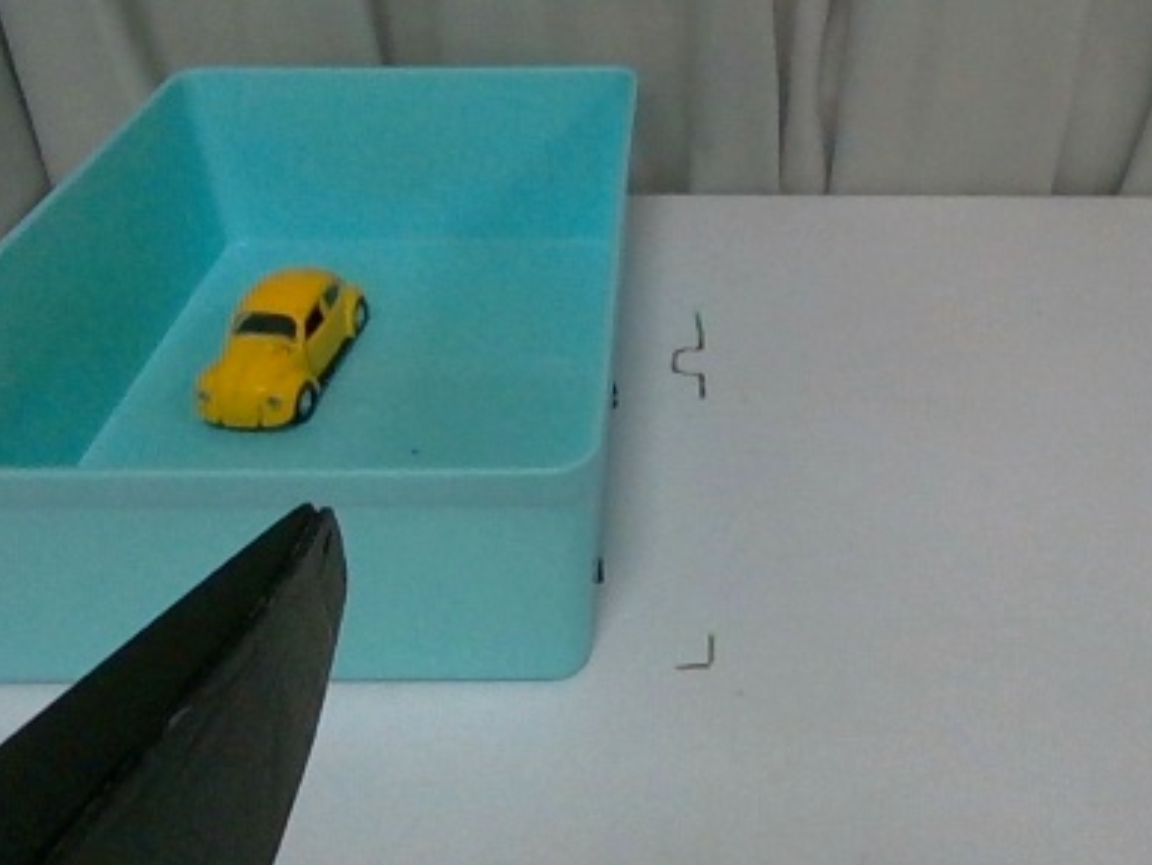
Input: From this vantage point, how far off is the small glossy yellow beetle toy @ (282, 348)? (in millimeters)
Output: About 489 mm from the camera.
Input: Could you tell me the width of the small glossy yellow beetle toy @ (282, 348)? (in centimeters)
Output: Best guess: 4 cm.
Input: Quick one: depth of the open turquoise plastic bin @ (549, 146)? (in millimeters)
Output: About 611 mm.
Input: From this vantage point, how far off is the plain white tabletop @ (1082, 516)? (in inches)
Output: Looks like 19 in.
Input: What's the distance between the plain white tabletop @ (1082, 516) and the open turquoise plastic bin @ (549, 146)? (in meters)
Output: Looks like 0.31 m.
